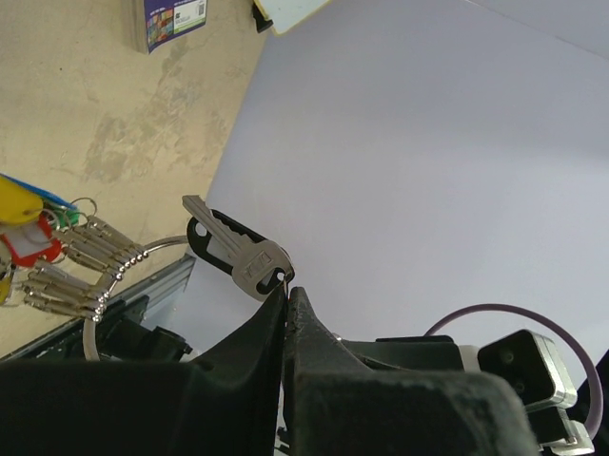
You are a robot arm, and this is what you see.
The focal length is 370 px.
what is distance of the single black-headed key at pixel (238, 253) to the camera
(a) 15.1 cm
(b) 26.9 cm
(a) 15.1 cm
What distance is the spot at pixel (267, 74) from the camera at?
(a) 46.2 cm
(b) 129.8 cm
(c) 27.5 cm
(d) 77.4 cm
(d) 77.4 cm
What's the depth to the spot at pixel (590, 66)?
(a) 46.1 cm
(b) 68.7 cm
(b) 68.7 cm
